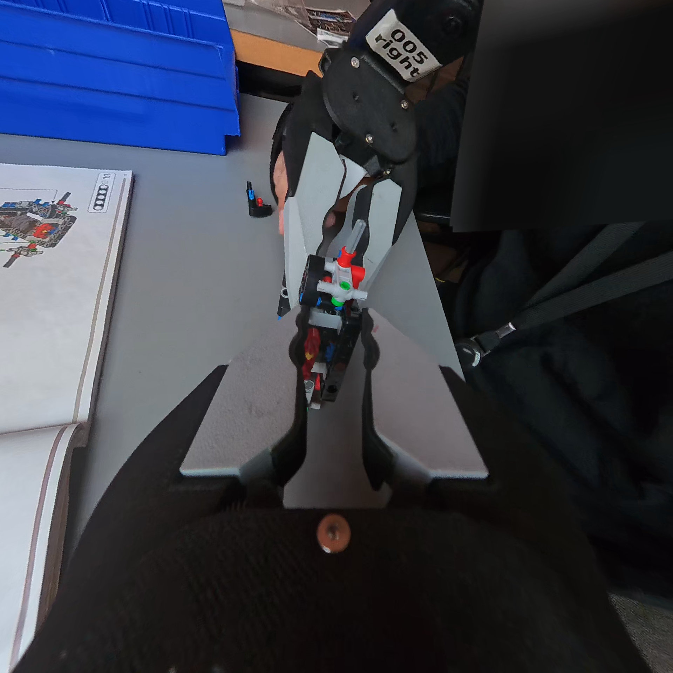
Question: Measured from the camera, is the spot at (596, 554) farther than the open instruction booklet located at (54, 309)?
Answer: Yes

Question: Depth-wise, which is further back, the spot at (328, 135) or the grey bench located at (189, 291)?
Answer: The grey bench located at (189, 291)

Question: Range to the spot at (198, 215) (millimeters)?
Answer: 279 millimeters

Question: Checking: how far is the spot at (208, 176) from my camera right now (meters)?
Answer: 0.314 meters

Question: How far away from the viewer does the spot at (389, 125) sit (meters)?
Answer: 0.181 meters

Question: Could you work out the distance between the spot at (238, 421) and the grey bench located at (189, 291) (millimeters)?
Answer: 189 millimeters

